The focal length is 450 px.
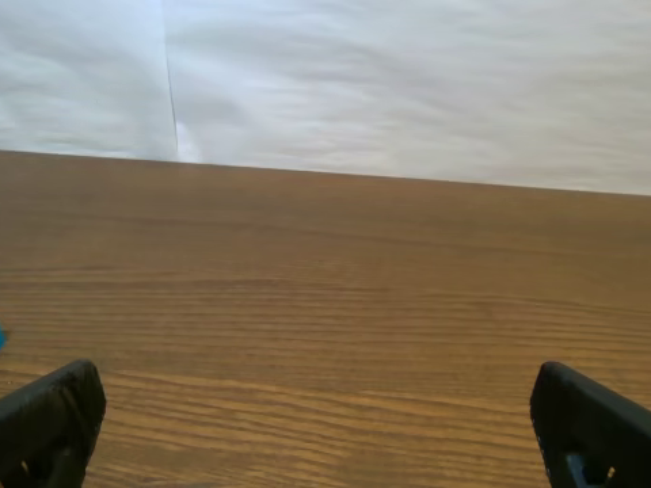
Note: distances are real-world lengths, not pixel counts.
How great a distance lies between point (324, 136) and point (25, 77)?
1.355ft

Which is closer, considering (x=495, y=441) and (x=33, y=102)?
(x=495, y=441)

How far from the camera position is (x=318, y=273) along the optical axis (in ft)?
1.41

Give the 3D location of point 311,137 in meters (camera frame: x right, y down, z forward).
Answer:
(-0.020, -0.146, 0.610)

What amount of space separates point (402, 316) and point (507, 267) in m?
0.14

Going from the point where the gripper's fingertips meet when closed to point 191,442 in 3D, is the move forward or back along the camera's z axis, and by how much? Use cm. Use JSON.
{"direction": "forward", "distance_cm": 17.1}

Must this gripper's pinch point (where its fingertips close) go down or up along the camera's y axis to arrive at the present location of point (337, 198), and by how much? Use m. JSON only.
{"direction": "up", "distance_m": 0.089}

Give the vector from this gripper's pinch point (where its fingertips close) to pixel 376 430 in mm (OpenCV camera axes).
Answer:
(34, 89, 187)

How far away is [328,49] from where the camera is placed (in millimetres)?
549

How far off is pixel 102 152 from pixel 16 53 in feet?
0.52

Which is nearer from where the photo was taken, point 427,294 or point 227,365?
point 227,365

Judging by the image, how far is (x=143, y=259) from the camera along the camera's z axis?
43.1 centimetres

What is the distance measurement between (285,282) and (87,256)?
19.8 centimetres

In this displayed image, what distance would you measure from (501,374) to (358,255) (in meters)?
0.18

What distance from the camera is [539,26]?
0.52 m

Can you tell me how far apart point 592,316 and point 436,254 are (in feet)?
0.50

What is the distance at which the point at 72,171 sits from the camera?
0.59m

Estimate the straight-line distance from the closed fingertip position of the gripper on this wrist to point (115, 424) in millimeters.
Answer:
236

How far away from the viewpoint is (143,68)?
57.5 centimetres

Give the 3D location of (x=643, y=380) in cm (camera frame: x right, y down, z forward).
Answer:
(24.0, 10.3, 33.6)

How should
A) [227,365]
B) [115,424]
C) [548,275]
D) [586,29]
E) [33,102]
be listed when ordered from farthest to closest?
1. [33,102]
2. [586,29]
3. [548,275]
4. [227,365]
5. [115,424]

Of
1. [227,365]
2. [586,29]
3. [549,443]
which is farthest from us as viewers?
[586,29]

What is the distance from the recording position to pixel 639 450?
0.217ft

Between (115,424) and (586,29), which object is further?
(586,29)

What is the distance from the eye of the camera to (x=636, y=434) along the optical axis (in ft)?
0.22

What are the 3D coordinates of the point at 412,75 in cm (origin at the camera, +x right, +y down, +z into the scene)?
(10.9, -21.1, 55.9)

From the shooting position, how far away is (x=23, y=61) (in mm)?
579
